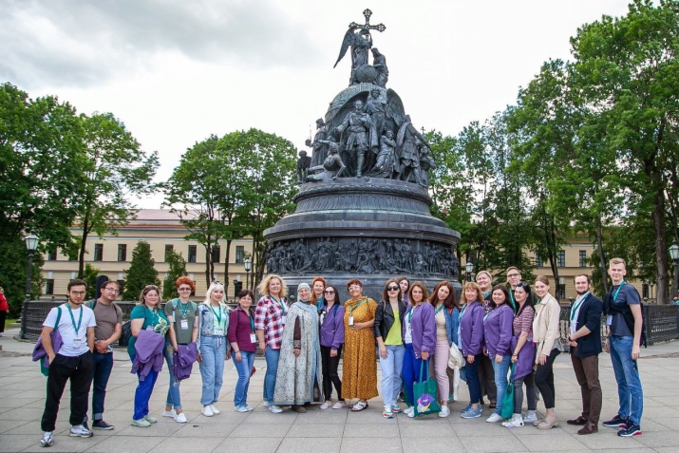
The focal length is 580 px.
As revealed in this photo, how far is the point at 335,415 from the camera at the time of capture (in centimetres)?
754

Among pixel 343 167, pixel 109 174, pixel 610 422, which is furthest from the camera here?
pixel 109 174

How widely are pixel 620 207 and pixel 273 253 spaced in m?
19.9

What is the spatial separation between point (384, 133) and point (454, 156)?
2059cm

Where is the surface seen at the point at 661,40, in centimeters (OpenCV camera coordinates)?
(1471, -850, 2648)

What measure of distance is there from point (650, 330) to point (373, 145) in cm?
981

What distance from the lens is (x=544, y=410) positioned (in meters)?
7.75

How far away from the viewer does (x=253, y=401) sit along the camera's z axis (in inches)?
339

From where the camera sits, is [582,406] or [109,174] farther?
[109,174]

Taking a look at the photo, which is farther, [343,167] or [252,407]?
[343,167]

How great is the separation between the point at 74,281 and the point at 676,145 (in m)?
27.5

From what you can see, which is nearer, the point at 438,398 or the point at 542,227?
the point at 438,398

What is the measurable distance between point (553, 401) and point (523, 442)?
0.82m

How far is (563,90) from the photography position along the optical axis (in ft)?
99.3

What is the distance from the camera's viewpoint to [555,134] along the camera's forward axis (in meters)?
29.8

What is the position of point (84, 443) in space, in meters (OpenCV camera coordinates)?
(-2.76, 2.34, 6.25)

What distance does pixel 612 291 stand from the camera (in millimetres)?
7027

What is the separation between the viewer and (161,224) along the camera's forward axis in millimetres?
59438

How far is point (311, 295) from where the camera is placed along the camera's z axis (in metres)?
8.23

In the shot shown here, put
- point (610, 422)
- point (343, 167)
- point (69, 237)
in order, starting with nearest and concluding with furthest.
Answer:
point (610, 422) < point (343, 167) < point (69, 237)

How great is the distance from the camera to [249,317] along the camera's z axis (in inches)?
318

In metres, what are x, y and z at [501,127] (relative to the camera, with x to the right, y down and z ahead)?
(11.53, -7.01, 41.16)

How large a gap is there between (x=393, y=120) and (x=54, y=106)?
70.2ft
